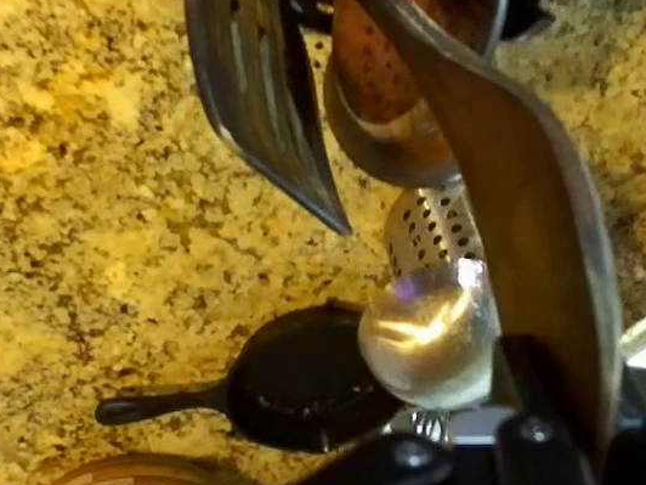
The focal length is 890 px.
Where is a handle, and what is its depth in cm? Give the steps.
Pixel: (128, 407)
Edge pixels: (95, 412), (223, 397)
Apparent size = sqrt((223 - 95)**2 + (412 - 397)**2) = 129 px
Real size ~ 10.1 cm
Distance = focal length * real size / apparent size = 890 * 10.1 / 129 = 69.7 cm
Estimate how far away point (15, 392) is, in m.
0.70
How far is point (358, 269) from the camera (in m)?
0.69
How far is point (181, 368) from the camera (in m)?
0.73
